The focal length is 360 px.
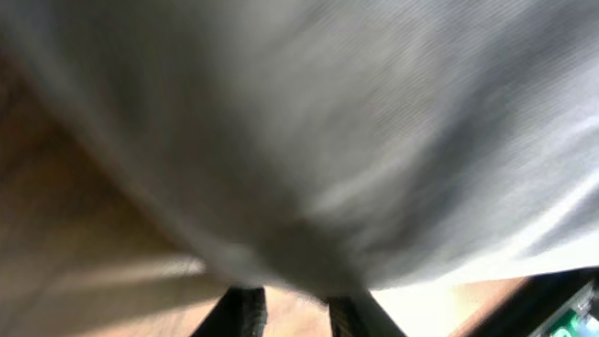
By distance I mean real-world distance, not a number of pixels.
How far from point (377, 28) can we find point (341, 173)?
0.114ft

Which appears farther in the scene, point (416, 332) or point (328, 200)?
point (416, 332)

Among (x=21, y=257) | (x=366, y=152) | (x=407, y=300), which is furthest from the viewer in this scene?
(x=407, y=300)

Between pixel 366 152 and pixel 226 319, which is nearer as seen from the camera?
pixel 226 319

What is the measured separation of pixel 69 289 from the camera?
2.84 inches

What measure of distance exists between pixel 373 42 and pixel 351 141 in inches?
0.91

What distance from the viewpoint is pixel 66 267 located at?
0.229ft

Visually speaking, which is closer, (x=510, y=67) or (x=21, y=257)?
(x=21, y=257)

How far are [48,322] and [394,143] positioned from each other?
0.087 metres

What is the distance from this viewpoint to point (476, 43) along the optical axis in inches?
3.37

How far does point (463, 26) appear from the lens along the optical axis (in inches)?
3.25

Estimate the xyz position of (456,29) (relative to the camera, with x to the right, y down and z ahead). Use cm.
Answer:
(3.7, -3.2, 8.2)

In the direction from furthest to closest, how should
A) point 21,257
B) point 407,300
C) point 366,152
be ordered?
point 407,300
point 366,152
point 21,257

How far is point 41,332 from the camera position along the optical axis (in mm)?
74

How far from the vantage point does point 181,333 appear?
0.093m

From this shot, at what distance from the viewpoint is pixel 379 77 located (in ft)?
0.266

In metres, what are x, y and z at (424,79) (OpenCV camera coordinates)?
(0.030, -0.021, 0.085)

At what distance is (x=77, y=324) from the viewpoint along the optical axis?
77mm

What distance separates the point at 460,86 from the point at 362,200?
0.125ft

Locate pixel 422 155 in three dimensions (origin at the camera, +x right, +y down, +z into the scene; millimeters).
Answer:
(32, -3, 94)

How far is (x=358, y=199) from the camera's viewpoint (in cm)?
9.5

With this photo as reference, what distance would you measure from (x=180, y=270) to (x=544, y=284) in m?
0.222

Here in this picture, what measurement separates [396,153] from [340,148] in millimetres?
16
